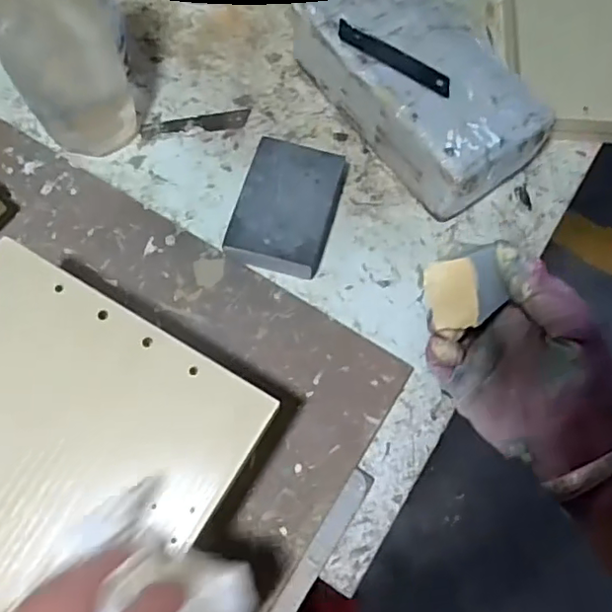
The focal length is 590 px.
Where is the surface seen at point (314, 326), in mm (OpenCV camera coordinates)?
(6, 15, 424)

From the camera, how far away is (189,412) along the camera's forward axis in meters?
0.328

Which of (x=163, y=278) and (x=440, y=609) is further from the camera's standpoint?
(x=440, y=609)

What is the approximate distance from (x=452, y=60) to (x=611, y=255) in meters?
1.158

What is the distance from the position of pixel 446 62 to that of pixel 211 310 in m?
0.256

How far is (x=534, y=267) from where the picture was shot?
0.307 metres

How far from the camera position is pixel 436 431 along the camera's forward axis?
1.354ft

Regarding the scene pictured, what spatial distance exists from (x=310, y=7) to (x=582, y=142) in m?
0.253

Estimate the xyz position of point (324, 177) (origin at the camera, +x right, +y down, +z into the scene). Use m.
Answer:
(0.014, -0.099, 0.454)

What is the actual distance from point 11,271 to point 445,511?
1.118 metres

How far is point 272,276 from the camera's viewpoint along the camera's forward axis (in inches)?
17.74

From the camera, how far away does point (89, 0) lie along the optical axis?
0.398m

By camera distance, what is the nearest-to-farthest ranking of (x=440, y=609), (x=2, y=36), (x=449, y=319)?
(x=449, y=319) < (x=2, y=36) < (x=440, y=609)

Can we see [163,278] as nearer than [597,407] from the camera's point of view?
No

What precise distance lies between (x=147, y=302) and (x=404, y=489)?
0.732ft

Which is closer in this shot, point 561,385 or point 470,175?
point 561,385

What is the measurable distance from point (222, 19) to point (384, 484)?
1.407 ft

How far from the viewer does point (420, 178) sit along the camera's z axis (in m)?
0.448

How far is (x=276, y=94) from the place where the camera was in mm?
513

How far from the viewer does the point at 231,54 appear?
525 mm

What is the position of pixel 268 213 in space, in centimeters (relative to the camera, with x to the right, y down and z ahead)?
(-2.8, -6.9, 44.3)

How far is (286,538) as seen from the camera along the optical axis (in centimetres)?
37.5

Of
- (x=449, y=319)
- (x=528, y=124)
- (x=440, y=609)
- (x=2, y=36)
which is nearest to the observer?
(x=449, y=319)
